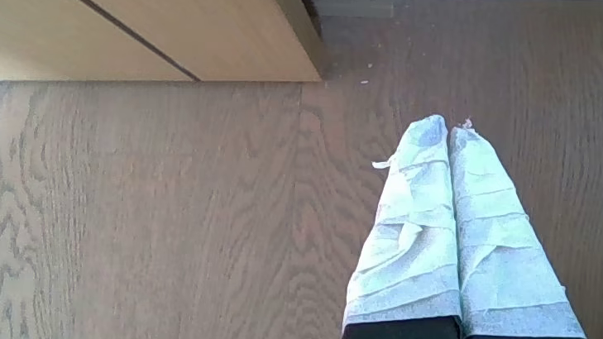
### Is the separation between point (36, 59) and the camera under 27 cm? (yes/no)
No.

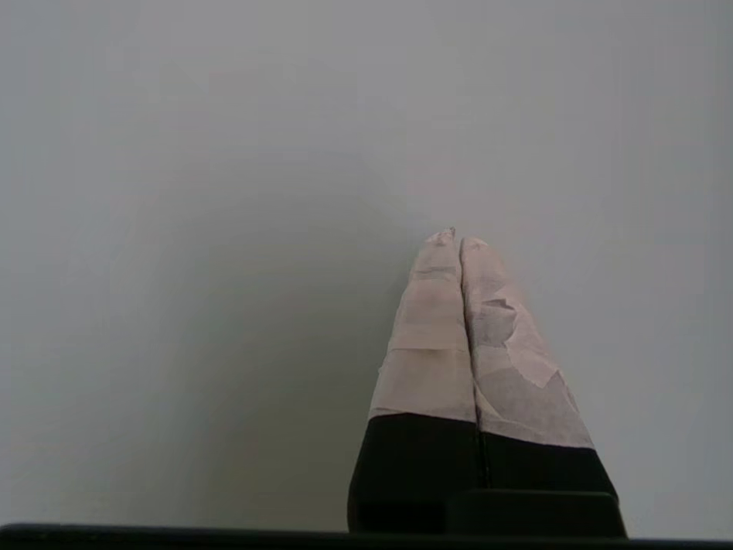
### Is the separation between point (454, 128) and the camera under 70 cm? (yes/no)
Yes.

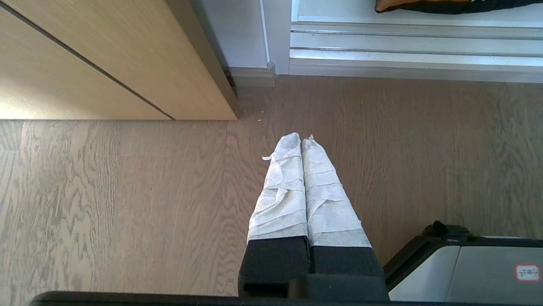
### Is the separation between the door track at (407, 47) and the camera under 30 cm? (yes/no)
No.

